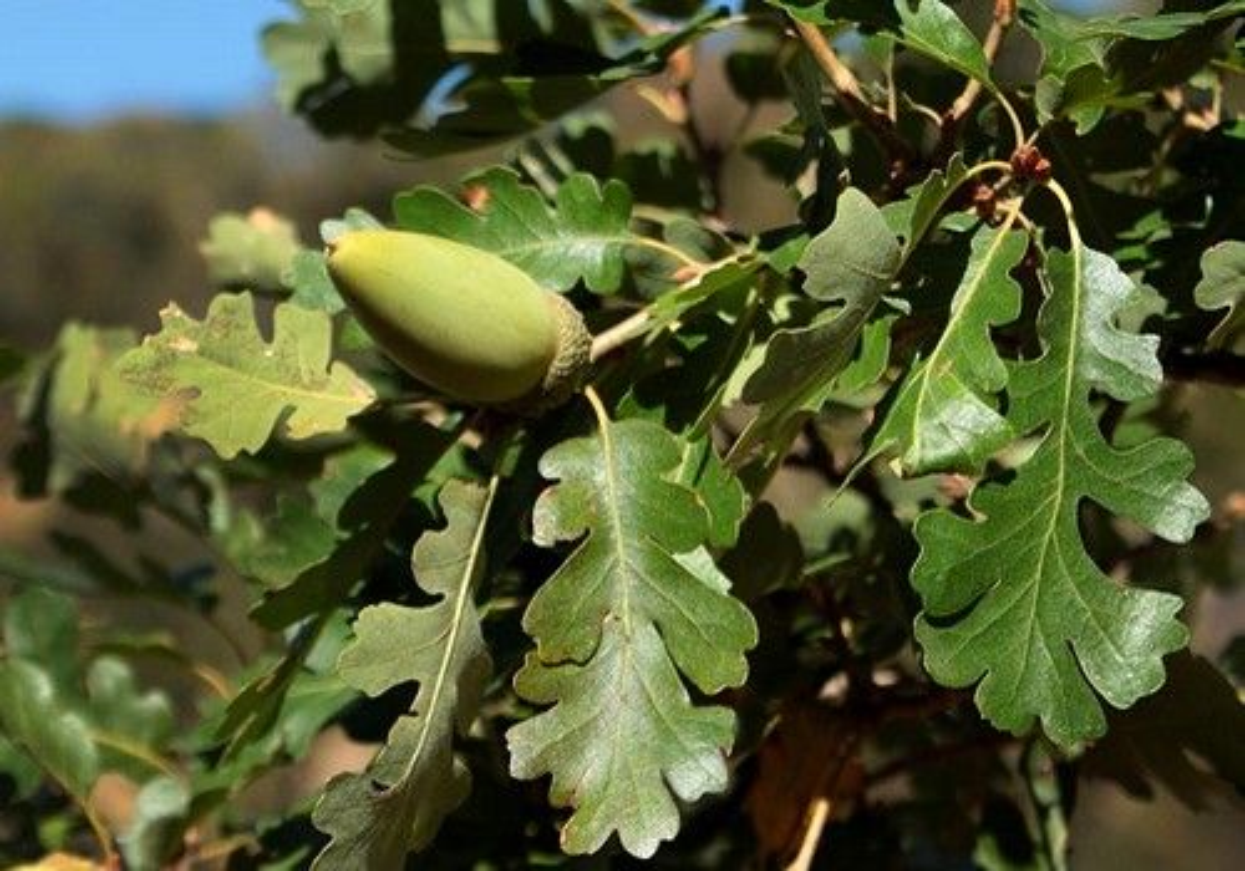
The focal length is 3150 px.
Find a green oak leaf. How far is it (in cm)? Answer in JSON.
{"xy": [1037, 543], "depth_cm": 36.2}
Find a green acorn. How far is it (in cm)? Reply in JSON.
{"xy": [461, 319], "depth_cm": 37.2}
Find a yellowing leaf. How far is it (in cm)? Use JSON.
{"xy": [247, 374], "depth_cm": 39.5}
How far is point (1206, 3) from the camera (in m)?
0.378
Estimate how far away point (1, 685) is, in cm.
43.8
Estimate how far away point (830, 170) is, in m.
0.380
